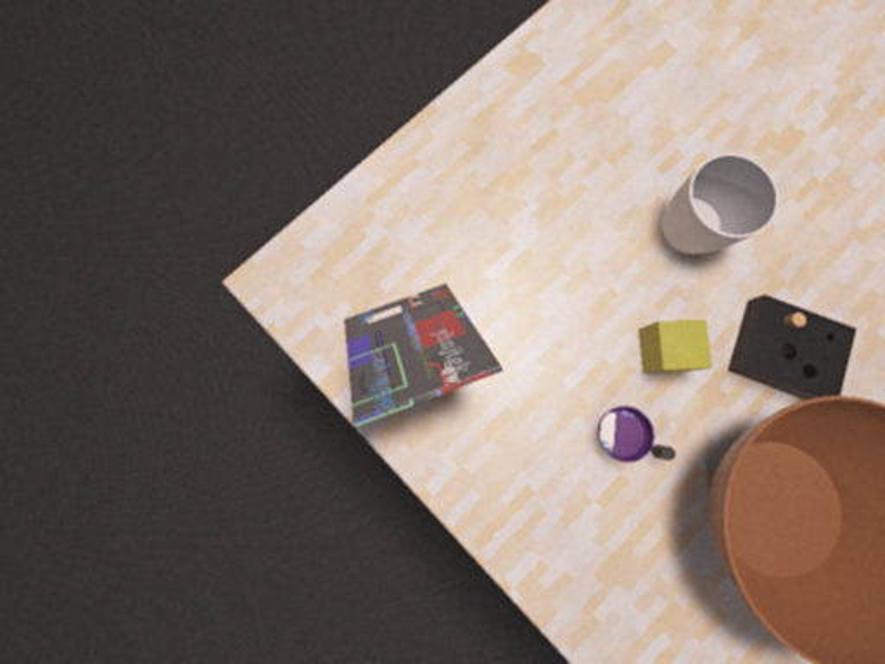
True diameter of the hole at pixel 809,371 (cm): 1.5
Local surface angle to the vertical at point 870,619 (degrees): 25
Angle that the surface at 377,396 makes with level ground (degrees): 53
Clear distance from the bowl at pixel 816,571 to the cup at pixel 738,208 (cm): 16.0
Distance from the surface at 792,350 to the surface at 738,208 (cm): 16.1
